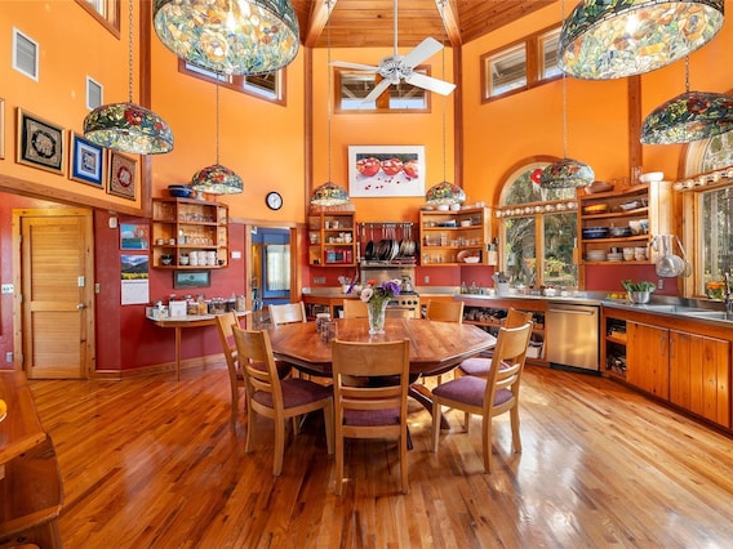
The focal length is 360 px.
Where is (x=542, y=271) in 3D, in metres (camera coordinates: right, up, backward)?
(2.71, 0.05, -5.48)

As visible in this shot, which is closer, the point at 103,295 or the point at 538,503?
the point at 538,503

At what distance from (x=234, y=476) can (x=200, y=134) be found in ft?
15.2

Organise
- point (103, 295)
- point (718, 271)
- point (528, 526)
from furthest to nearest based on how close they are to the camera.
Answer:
point (103, 295), point (718, 271), point (528, 526)

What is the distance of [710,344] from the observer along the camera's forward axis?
2.99 meters

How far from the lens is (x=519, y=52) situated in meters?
5.80

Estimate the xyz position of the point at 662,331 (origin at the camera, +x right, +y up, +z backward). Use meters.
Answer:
(2.92, -0.57, -3.51)

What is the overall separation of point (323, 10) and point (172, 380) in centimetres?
577

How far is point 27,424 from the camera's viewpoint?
1.17 m

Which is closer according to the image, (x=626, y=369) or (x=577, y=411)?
(x=577, y=411)

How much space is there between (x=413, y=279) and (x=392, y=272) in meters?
0.39

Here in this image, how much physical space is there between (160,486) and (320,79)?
20.8ft

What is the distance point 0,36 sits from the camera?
9.40 feet

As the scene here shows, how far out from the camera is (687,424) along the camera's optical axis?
3095mm

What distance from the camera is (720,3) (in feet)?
4.52

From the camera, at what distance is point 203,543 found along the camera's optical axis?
5.96 ft

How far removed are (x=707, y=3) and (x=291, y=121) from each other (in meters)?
5.64

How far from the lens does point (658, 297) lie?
4.18 metres

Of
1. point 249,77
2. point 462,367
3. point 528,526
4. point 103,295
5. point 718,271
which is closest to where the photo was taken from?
point 528,526

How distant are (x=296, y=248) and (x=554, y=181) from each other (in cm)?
409

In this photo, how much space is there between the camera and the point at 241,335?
2481 mm

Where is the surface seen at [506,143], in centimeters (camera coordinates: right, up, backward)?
(229, 214, -582)
